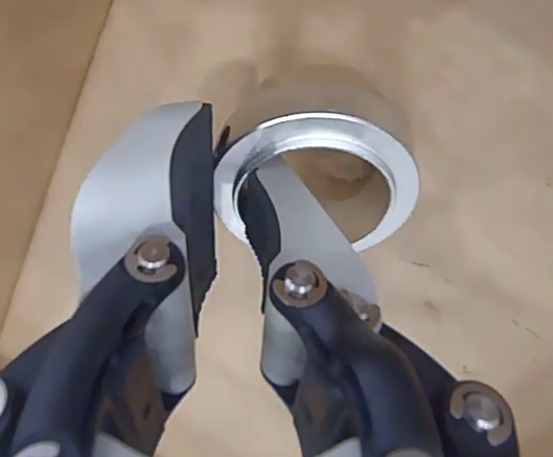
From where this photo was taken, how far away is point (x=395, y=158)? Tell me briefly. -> Point (x=395, y=158) sits about 4.5 inches away.
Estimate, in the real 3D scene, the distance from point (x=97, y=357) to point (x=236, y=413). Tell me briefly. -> Somewhere around 5.9 inches.
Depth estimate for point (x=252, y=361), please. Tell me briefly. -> Point (x=252, y=361) sits about 7.6 inches away.
